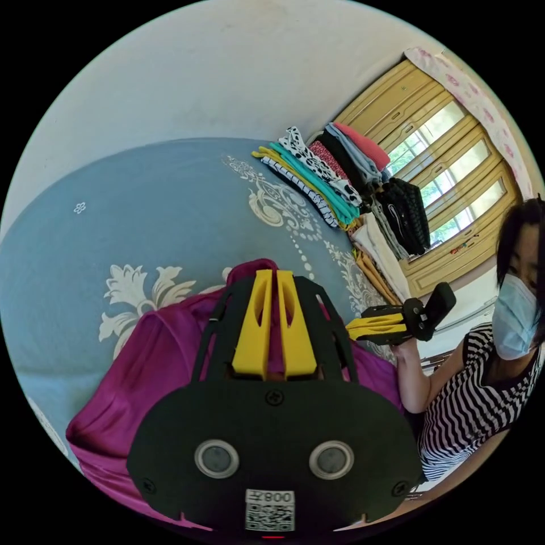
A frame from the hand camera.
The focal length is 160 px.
I'd like the distance from the camera to point [348, 283].
Depth: 39.1 cm.
How far does the camera sit from point [225, 138]?
Around 40.7 cm.
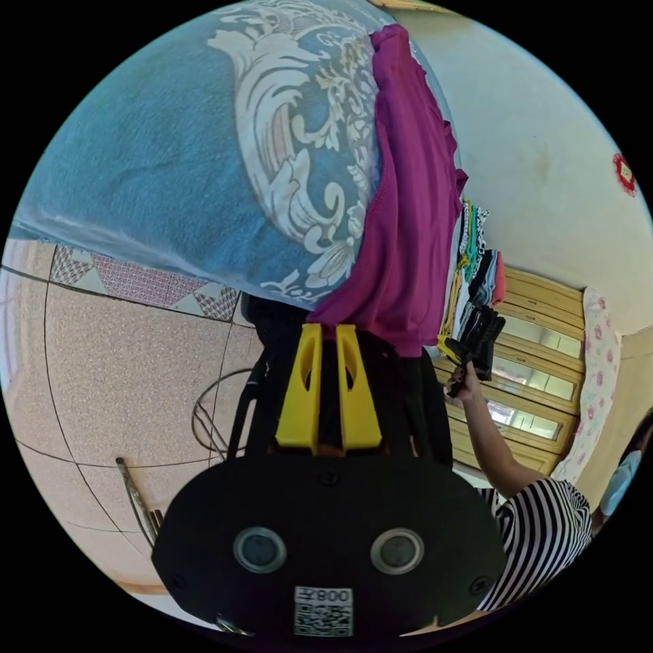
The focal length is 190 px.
I'd like the distance from the camera to point [223, 353].
Depth: 58.5 cm.
How far does the camera sit from point [277, 406]?
Around 7.3 cm.
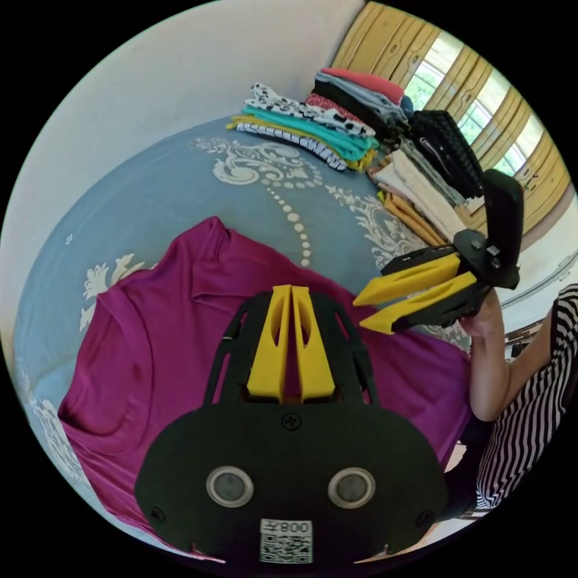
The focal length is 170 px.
I'd like the distance from the camera to point [388, 161].
Depth: 40.7 cm.
How far does the camera sit from point [233, 182]?
Around 24.7 cm.
